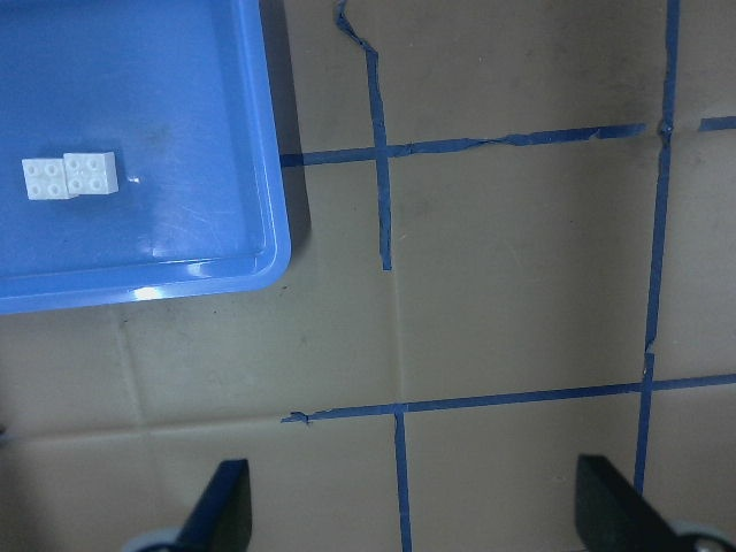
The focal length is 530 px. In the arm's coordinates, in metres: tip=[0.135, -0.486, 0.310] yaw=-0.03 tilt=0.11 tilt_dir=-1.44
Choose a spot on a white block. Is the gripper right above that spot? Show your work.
White block: at (90, 171)
Spot straight below the gripper: (377, 262)
Offset right in the image ≈ -0.226 m
Offset up in the image ≈ 0.083 m
Image right, in the arm's axes = (cos(yaw), sin(yaw)) = (cos(-0.03), sin(-0.03)) = (1.000, -0.030)
Image up, in the arm's axes = (-sin(yaw), cos(yaw)) = (0.030, 1.000)
Move = offset right · image right + offset up · image up = -0.226 · (1.000, -0.030) + 0.083 · (0.030, 1.000) = (-0.224, 0.090) m
Goal = tip + move = (0.135, -0.486) + (-0.224, 0.090) = (-0.089, -0.396) m
Distance to move = √((-0.224)² + 0.090²) = 0.241 m
Lined up (within 0.02 m)? 0.241 ≥ 0.02, so no
